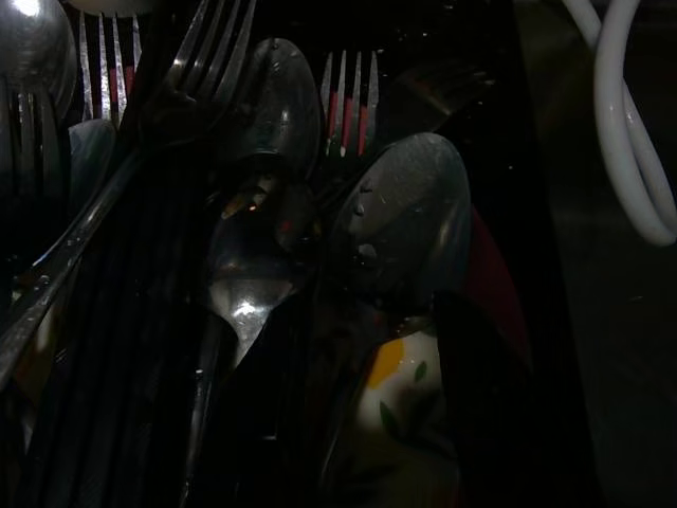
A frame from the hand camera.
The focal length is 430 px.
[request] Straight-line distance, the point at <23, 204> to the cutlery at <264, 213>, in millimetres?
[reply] approx. 69 mm
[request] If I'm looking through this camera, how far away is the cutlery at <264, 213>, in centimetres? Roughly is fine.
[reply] approx. 13 cm
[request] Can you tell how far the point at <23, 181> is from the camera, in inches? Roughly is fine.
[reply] approx. 5 in
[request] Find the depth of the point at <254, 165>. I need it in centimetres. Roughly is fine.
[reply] approx. 14 cm
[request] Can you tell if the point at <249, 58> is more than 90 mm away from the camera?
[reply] yes
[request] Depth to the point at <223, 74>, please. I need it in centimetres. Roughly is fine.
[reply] approx. 14 cm
